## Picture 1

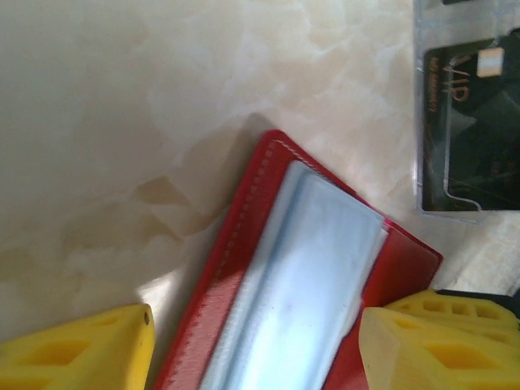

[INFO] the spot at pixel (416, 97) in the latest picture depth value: 164 millimetres
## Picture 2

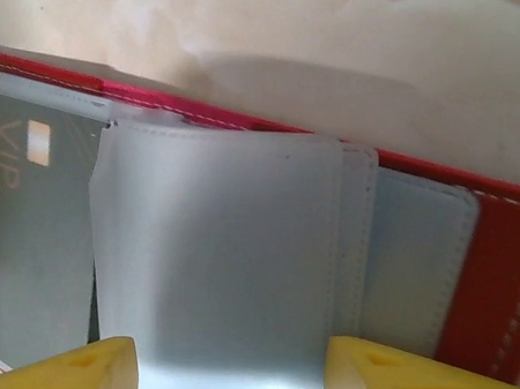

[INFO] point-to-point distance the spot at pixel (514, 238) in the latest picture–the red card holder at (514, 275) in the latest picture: 7 millimetres
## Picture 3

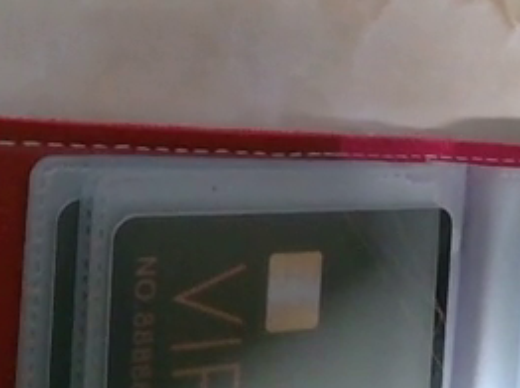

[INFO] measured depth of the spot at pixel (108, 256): 98 millimetres
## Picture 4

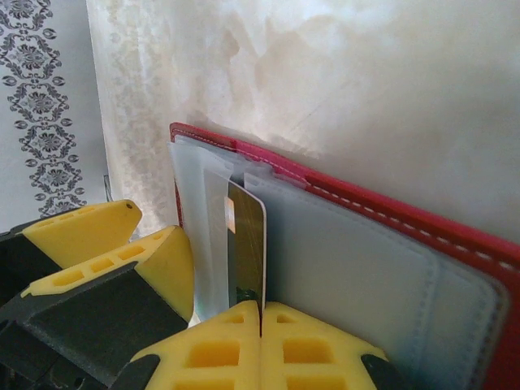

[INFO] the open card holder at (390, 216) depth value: 65 millimetres
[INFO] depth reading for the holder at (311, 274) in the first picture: 125 millimetres
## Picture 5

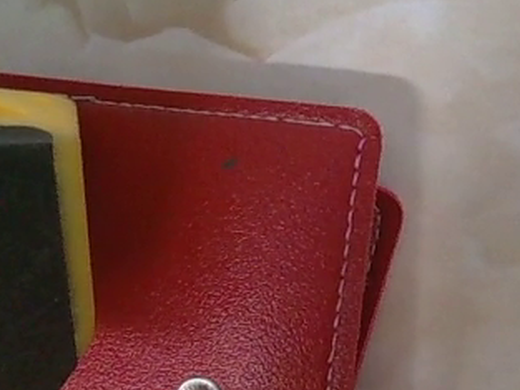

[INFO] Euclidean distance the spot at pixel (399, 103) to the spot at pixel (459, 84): 11 millimetres
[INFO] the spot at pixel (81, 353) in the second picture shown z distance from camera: 81 millimetres
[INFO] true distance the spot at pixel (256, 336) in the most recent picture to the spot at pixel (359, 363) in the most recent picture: 21 millimetres
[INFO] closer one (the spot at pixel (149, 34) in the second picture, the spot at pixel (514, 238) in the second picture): The spot at pixel (514, 238) in the second picture
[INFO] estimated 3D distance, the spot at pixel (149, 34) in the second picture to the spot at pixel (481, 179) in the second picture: 76 millimetres
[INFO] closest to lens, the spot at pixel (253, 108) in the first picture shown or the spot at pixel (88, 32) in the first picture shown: The spot at pixel (88, 32) in the first picture shown
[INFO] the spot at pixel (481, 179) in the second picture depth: 80 millimetres
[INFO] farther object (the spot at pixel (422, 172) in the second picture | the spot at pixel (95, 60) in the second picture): The spot at pixel (95, 60) in the second picture
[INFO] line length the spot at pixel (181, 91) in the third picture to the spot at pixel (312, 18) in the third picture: 24 millimetres
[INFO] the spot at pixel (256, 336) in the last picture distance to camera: 112 millimetres
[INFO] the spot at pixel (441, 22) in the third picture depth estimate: 129 millimetres
